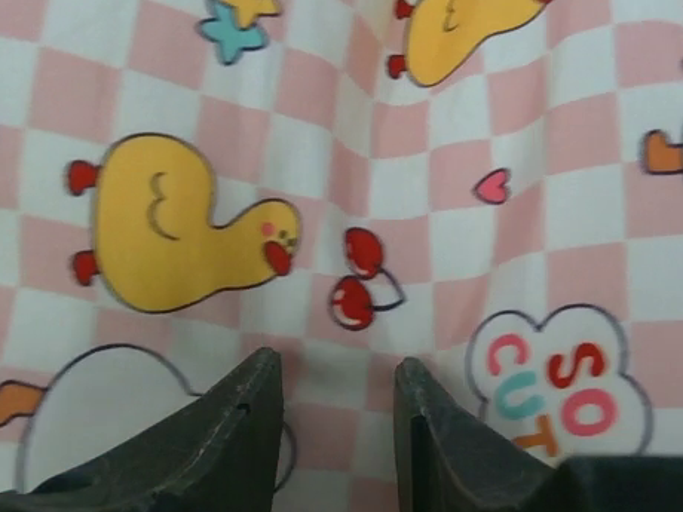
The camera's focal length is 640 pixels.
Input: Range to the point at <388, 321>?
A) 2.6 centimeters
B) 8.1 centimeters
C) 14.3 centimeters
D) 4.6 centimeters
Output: C
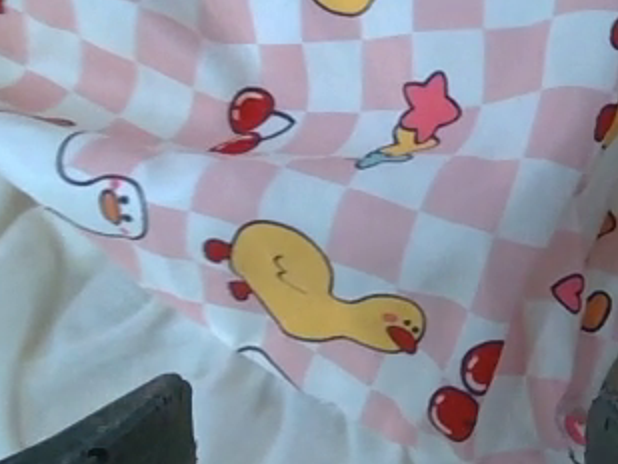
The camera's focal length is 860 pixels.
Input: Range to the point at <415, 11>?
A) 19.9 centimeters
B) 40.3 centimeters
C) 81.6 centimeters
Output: A
